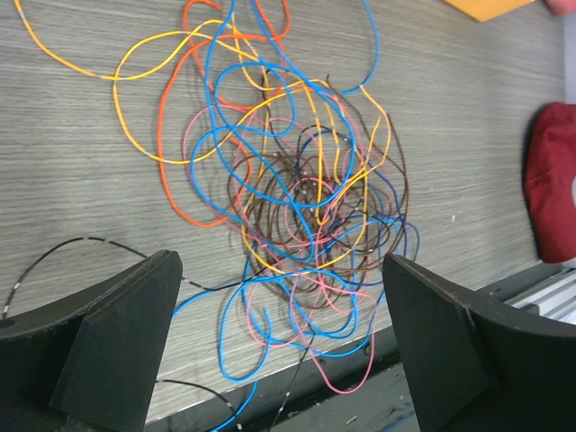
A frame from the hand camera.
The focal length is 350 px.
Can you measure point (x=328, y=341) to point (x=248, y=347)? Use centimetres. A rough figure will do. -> 8 cm.
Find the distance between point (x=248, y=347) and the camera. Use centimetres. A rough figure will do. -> 27 cm.
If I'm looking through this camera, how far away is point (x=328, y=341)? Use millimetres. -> 309 mm.
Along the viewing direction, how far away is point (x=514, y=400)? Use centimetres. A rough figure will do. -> 7 cm.
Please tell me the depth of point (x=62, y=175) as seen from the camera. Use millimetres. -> 200 mm.
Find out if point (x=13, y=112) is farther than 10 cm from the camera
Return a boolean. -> True
